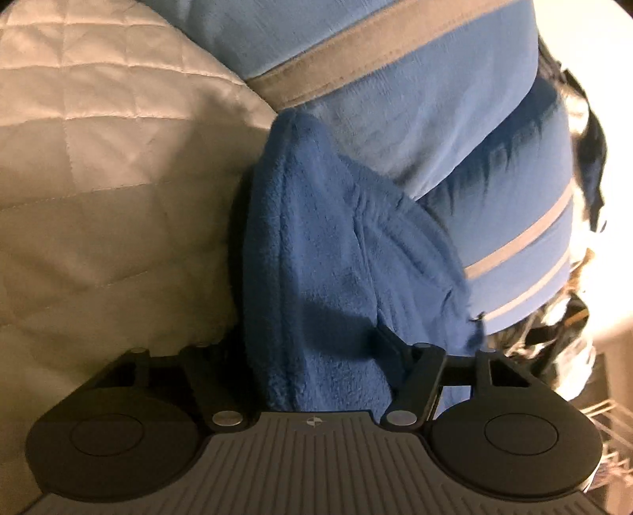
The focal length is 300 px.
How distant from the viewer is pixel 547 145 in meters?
0.266

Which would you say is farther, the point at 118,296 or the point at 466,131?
the point at 466,131

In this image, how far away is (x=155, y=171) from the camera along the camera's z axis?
11.4 centimetres

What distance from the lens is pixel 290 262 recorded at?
0.111 meters

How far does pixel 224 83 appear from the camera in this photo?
16.3 centimetres

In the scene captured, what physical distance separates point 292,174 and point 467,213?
29.6cm

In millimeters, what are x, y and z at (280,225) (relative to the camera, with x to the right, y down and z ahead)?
(-13, -15, 114)

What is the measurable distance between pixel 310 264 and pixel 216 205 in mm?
59

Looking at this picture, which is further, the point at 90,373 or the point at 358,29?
the point at 358,29

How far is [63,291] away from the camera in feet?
0.232

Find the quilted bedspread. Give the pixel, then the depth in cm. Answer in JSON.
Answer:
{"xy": [103, 166], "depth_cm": 9.2}

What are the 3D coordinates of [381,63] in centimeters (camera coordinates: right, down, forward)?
(5.2, -15.2, 17.9)

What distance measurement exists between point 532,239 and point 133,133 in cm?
51.9

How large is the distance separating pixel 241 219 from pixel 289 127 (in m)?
0.054

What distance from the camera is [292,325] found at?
105 millimetres

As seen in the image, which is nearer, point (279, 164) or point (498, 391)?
point (498, 391)

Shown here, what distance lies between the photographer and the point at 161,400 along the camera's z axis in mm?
62

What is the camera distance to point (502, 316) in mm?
560
